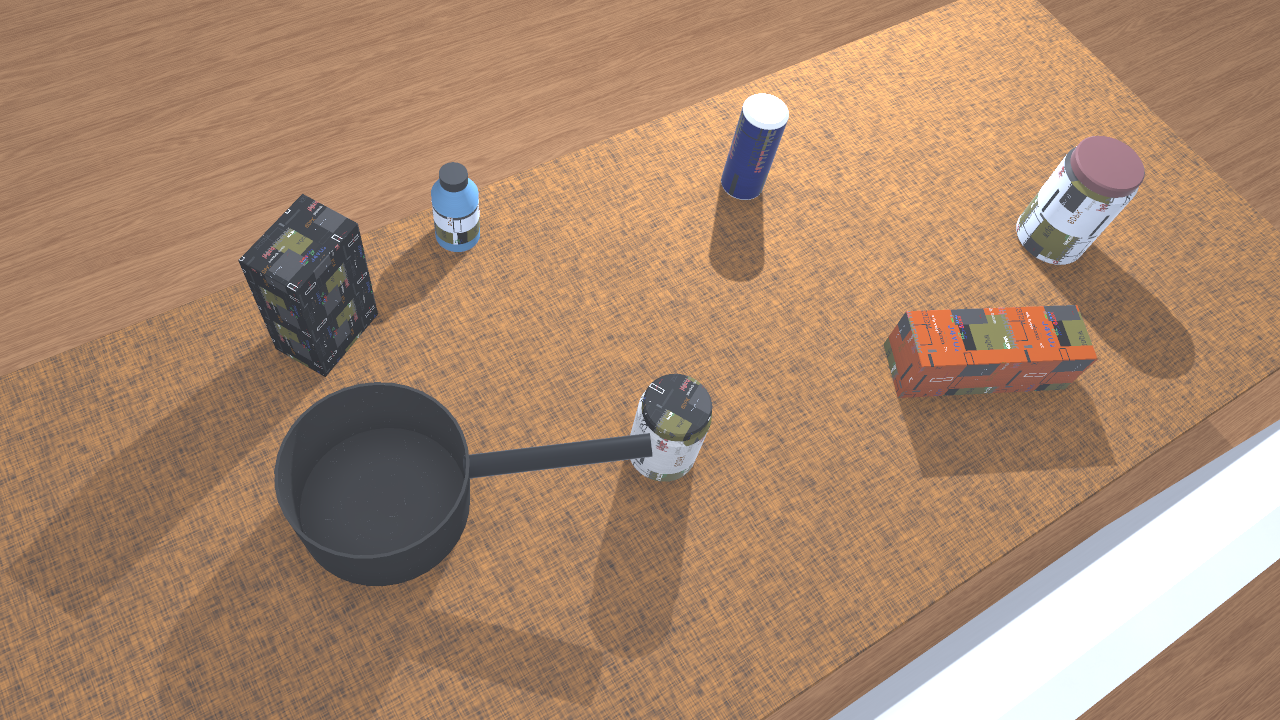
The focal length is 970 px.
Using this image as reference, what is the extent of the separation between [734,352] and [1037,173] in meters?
0.51

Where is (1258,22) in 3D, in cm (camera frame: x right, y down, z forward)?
(165.7, -90.4, 259.2)

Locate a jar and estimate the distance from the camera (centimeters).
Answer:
(672, 425), 90.1 centimeters

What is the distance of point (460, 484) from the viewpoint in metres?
0.96

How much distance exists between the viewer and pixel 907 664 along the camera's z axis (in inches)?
64.71

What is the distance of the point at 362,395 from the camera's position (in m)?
0.92

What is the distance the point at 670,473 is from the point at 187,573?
463 mm

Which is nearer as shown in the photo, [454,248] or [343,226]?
[343,226]

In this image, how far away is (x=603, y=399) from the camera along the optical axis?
1033 mm

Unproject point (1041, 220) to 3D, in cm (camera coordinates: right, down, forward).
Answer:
(48.0, -16.7, 115.6)

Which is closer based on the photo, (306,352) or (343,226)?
(343,226)

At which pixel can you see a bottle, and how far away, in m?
[455,208], 1.034 m

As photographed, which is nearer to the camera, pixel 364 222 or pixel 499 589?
pixel 499 589

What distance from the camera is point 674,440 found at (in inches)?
35.70

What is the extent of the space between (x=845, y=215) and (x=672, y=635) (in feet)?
1.85

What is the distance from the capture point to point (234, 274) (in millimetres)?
1849

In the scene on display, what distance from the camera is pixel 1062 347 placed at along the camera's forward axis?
3.434ft

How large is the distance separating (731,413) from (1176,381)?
1.769 feet

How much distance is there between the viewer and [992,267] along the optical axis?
1183mm
